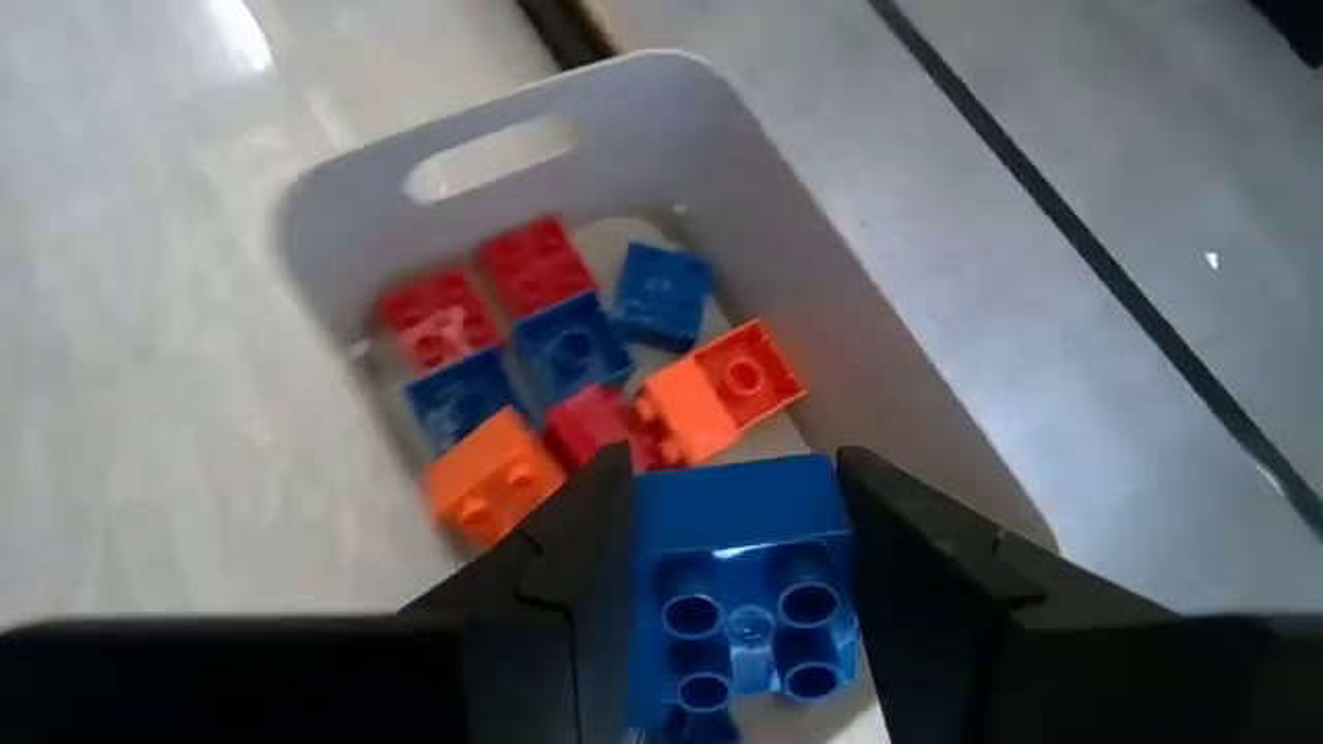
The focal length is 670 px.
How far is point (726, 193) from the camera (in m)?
0.226
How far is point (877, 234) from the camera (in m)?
1.357
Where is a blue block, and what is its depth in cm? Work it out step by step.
Location: (736, 569)
Edges: (727, 465), (745, 695)
Size in pixels = √((745 − 727)² + (695 − 465)²) = 231 px
Actual size ≈ 3.4 cm
Depth = focal length × actual size ÷ size in pixels = 670 × 3.4 ÷ 231 = 9.9 cm
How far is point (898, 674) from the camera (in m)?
0.080
